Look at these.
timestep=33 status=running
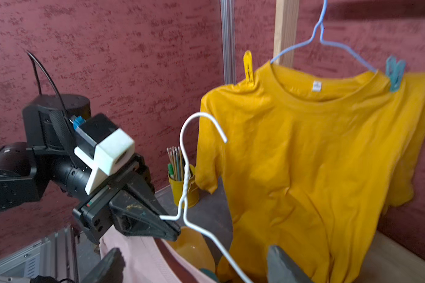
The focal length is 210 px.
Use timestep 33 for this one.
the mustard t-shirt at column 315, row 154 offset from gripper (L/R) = 26 cm right
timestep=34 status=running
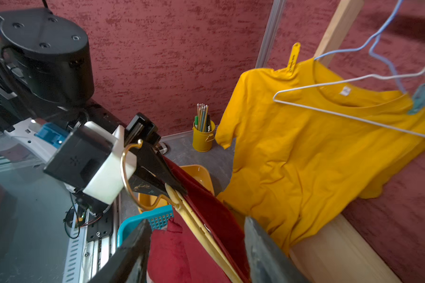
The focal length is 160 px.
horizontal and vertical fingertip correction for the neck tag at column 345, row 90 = 31 cm right; 2 cm up
